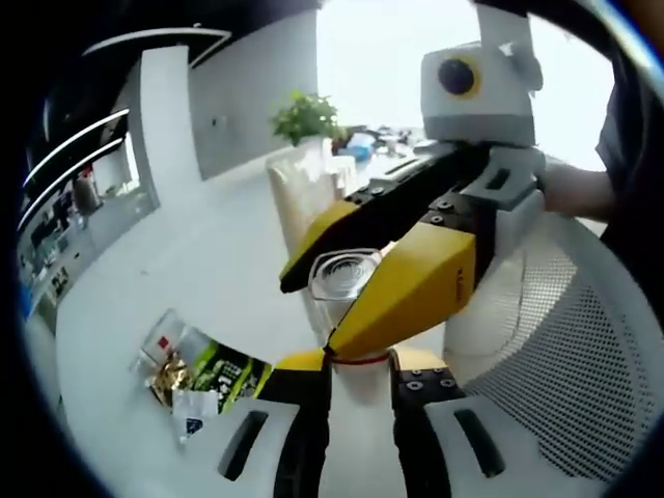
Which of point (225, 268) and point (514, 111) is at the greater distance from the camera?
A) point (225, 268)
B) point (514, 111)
A
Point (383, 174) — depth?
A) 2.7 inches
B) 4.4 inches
B
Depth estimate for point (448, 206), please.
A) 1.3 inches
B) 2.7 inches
B
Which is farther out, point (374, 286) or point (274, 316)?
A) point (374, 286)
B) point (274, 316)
B
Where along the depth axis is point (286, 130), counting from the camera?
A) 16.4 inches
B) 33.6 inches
B
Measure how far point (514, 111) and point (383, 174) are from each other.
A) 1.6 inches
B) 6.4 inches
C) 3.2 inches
C
